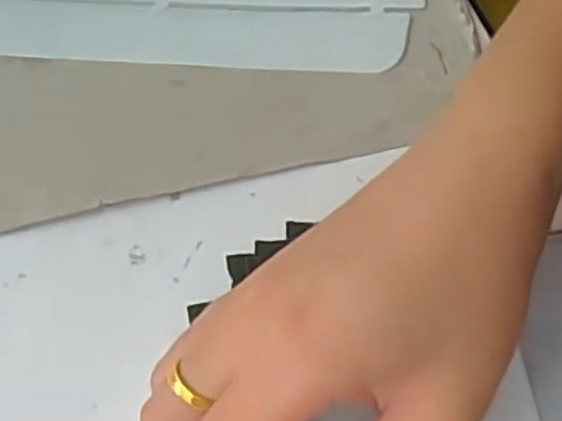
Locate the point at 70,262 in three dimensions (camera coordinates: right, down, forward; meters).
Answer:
(-0.073, 0.018, 0.270)

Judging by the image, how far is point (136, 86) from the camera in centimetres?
31.4

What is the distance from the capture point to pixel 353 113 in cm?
30.5

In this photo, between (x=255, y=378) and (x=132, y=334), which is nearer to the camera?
(x=255, y=378)

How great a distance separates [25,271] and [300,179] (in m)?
0.103

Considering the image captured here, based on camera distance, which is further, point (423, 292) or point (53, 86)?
point (53, 86)

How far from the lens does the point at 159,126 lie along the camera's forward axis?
302 mm

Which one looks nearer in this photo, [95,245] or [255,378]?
[255,378]

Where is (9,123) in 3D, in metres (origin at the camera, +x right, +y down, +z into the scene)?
(-0.107, -0.034, 0.305)

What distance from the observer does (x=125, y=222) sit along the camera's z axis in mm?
277

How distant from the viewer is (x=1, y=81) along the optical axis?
321 mm

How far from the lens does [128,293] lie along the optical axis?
263 millimetres

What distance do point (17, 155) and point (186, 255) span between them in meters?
0.080

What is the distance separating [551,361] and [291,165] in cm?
11.6

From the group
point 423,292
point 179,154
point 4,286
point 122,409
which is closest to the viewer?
point 423,292

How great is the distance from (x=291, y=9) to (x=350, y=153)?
0.087 meters

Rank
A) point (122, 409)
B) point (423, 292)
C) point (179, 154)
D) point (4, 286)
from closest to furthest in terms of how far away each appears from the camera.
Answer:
point (423, 292) < point (122, 409) < point (4, 286) < point (179, 154)

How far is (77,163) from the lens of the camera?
29.1cm

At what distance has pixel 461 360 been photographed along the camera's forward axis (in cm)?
18.6

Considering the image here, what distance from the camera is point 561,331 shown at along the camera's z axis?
0.242 metres

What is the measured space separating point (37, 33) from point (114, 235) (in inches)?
4.59

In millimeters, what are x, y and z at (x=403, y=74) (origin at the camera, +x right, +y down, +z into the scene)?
(50, -56, 314)

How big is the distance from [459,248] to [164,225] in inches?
4.89
